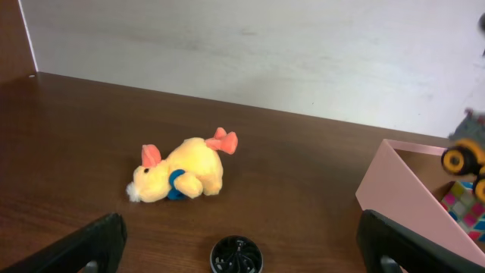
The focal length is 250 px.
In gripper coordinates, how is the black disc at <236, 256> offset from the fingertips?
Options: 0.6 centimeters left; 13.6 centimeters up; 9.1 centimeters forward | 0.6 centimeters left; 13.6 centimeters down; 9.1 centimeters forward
0.6 centimeters left; 13.6 centimeters down; 9.1 centimeters forward
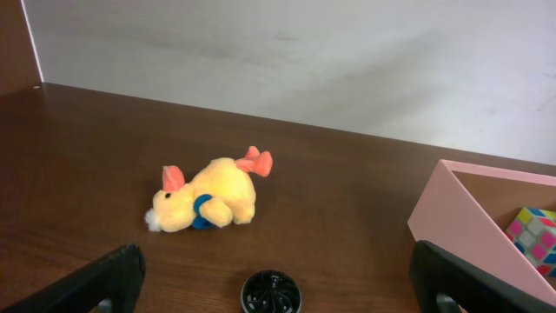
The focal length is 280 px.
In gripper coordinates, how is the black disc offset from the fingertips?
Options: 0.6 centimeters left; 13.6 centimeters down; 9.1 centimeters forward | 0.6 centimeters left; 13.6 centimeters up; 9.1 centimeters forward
0.6 centimeters left; 13.6 centimeters down; 9.1 centimeters forward
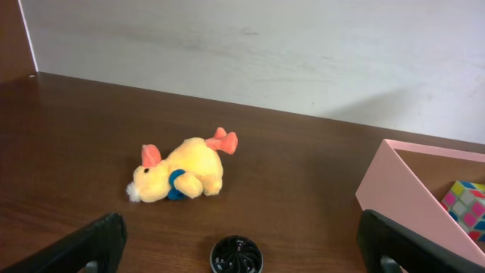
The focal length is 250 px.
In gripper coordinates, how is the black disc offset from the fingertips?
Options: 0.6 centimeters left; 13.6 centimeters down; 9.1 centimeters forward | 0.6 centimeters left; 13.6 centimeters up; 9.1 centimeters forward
0.6 centimeters left; 13.6 centimeters down; 9.1 centimeters forward
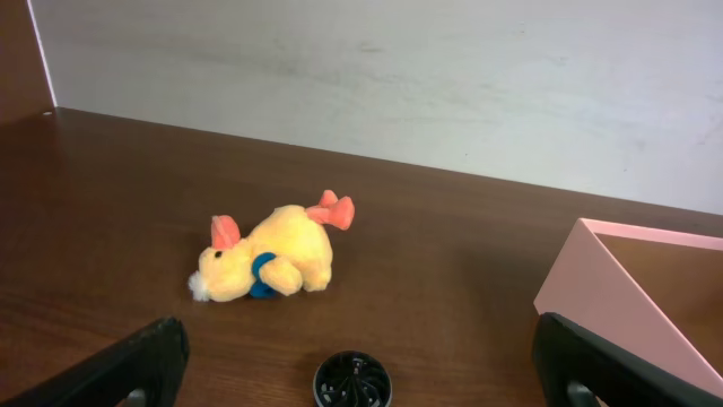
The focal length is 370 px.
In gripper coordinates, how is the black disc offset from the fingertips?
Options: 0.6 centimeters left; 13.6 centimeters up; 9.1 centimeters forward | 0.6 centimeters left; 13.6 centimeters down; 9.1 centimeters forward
0.6 centimeters left; 13.6 centimeters down; 9.1 centimeters forward
